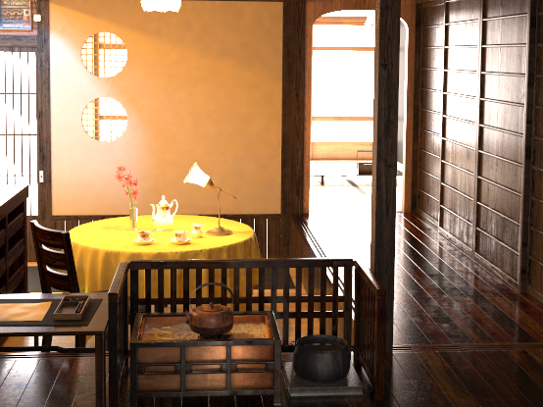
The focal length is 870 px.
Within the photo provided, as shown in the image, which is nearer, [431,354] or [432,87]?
[431,354]

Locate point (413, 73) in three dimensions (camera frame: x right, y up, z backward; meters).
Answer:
(1.35, 1.24, -8.20)

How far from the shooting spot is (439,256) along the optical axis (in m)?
6.63

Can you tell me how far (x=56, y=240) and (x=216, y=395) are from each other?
5.32 feet

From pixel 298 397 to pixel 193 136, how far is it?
453 centimetres

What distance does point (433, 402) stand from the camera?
3.88 metres

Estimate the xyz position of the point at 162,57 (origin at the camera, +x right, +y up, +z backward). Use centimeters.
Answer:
(-101, 135, -797)

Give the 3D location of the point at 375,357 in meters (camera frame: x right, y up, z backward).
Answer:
(0.46, -0.67, -3.87)

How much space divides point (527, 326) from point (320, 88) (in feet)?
39.3

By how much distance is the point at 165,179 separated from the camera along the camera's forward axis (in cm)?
817

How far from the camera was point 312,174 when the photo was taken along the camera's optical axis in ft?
33.5

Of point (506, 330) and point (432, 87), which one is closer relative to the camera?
point (506, 330)

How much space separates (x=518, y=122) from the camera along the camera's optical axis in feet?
18.4

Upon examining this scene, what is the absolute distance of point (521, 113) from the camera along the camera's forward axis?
555 centimetres

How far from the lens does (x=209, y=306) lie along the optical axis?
3.94m

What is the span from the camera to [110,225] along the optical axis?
252 inches

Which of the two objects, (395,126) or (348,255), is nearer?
(395,126)

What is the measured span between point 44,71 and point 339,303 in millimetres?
3908

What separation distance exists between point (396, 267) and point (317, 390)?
2.48m

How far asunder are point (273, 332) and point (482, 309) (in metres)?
1.90

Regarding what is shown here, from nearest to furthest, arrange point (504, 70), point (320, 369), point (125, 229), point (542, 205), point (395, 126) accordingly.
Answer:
point (320, 369)
point (395, 126)
point (542, 205)
point (504, 70)
point (125, 229)

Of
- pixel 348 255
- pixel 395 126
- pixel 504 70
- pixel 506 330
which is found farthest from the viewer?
pixel 348 255

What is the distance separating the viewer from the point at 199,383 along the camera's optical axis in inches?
149
